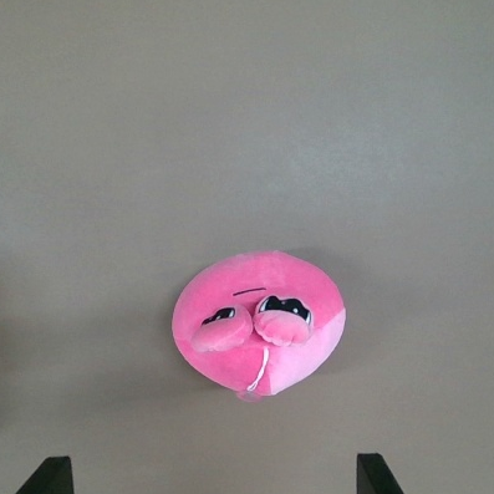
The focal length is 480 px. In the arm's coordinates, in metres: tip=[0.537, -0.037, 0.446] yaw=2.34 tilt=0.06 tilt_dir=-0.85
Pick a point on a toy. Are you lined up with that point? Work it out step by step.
Toy: at (259, 317)
Spot straight below the gripper: (249, 320)
Gap right in the image ≈ 0.010 m
Gap up in the image ≈ 0.002 m
Image right, in the arm's axes = (cos(yaw), sin(yaw)) = (cos(2.34), sin(2.34)) = (-0.696, 0.718)
Image up, in the arm's axes = (-sin(yaw), cos(yaw)) = (-0.718, -0.696)
Move = gap right · image right + gap up · image up = 0.010 · (-0.696, 0.718) + 0.002 · (-0.718, -0.696) = (-0.008, 0.006) m
Target = tip + move = (0.537, -0.037) + (-0.008, 0.006) = (0.529, -0.031) m
Distance to move = √((-0.008)² + 0.006²) = 0.010 m
Lined up (within 0.02 m)? 0.010 < 0.02, so yes
